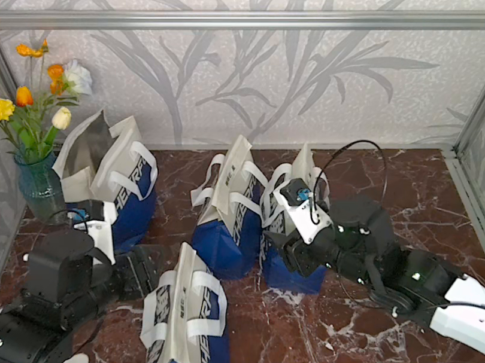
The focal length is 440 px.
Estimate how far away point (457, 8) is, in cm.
96.9
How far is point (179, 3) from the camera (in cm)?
95.5
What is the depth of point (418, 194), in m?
1.137
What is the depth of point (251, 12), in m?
0.971
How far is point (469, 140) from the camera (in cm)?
123.4
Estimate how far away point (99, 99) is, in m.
1.157
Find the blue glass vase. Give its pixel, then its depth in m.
(40, 184), 0.989 m
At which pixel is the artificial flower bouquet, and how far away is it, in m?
(30, 122), 0.932 m
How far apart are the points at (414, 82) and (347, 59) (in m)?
0.195
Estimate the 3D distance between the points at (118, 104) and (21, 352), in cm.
82.2
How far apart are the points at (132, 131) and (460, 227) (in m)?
0.807
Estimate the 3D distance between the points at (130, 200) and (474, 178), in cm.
93.0
